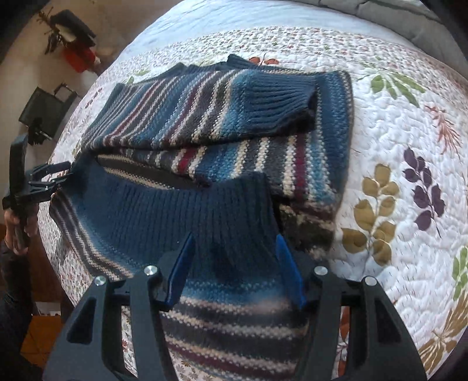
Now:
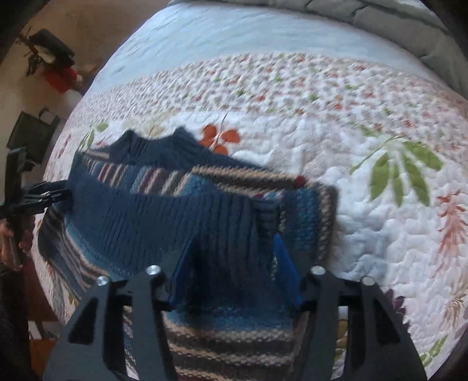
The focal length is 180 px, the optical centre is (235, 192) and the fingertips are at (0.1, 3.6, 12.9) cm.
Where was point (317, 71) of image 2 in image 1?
[328, 37]
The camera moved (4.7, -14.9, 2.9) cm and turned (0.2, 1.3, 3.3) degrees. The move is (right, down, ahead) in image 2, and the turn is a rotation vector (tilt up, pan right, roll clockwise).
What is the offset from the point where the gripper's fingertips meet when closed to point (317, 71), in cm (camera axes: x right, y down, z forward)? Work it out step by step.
Match in image 1: (328, 37)
Lens distortion: too large to triangulate
Estimated depth ≈ 19.7 cm
Right of the camera ≈ 12.0 cm
Down from the camera ≈ -17.6 cm
From the fingertips = (right, down, depth) - fingertips = (12.0, -17.6, 19.7) - (0.1, 3.6, 12.9) = (11.9, -21.2, 6.8) cm
Between the fingers? no
